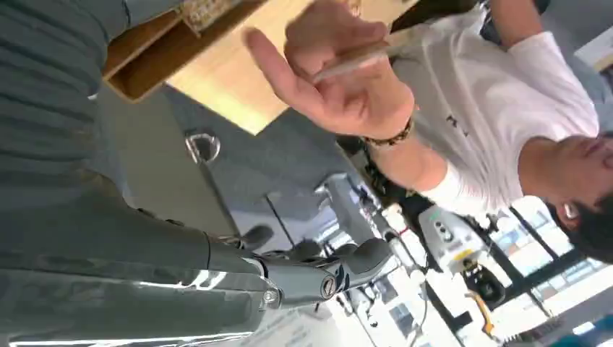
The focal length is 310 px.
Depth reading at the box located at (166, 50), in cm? Around 33 cm.
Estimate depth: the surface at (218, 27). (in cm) Around 31 cm.
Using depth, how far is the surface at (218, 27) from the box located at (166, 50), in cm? Around 7 cm.
